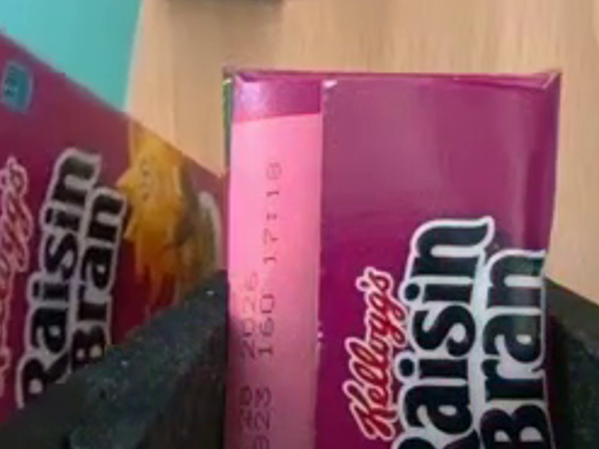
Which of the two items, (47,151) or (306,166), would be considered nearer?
(306,166)

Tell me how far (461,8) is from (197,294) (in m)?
0.155

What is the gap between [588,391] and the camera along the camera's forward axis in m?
0.082

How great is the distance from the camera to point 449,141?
8.8 centimetres

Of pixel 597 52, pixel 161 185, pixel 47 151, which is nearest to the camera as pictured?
pixel 47 151

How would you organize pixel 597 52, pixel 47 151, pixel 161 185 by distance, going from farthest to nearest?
1. pixel 597 52
2. pixel 161 185
3. pixel 47 151

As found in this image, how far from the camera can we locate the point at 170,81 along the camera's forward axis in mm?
236

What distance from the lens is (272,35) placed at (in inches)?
9.14

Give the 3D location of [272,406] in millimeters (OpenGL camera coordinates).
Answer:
(-3, -20, -87)

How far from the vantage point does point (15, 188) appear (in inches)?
4.73

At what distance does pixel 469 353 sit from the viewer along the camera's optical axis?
8.5cm

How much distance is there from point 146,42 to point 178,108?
0.025m

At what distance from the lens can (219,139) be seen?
230 millimetres

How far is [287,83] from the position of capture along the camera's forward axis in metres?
0.091

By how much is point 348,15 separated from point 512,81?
0.147 meters

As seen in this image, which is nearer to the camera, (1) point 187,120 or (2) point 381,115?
(2) point 381,115

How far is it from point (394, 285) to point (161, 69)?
169mm

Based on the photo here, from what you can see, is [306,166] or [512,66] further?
[512,66]

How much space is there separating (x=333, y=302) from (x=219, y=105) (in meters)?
0.155

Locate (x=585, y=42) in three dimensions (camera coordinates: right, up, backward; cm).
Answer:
(8.0, 5.1, -21.5)

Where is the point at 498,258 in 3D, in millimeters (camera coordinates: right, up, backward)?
(22, -4, -86)

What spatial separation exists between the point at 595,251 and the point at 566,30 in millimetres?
62

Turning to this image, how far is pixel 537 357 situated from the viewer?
0.086 m
